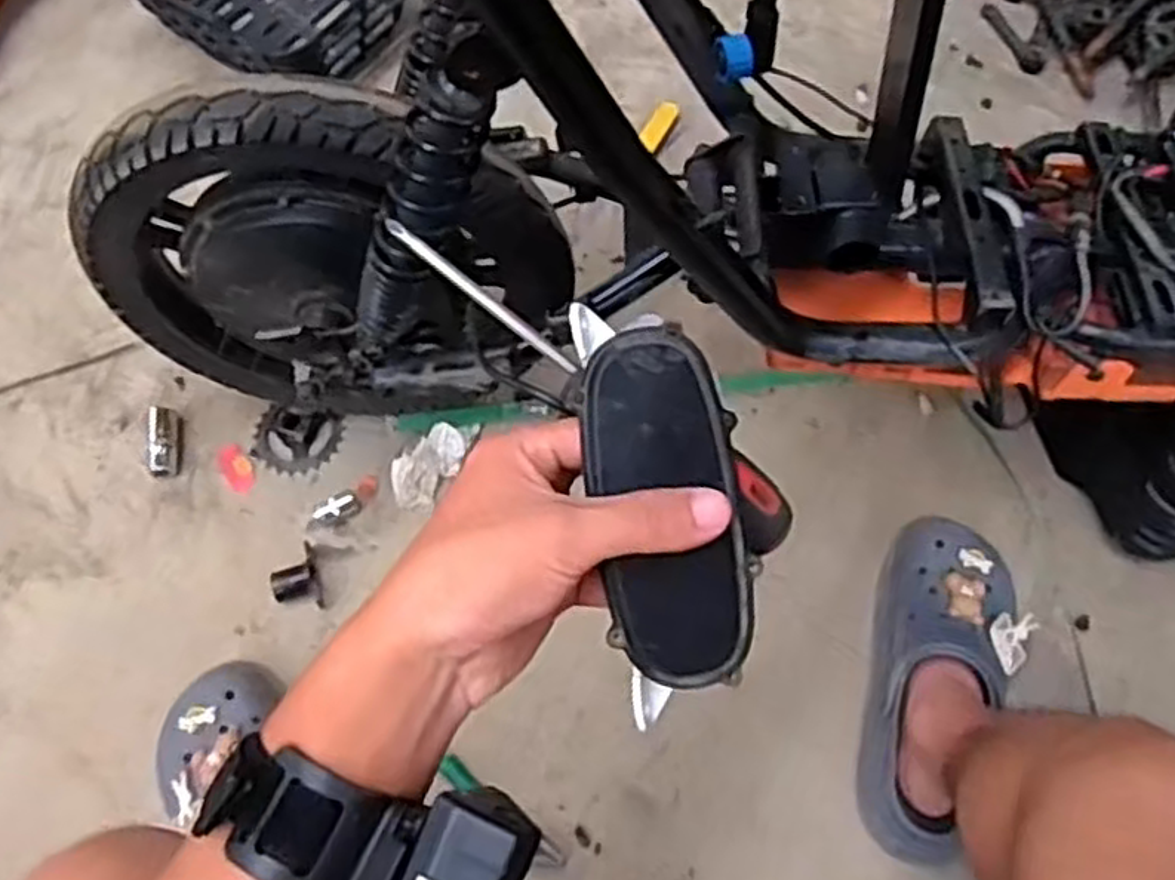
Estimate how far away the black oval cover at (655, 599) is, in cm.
34.8
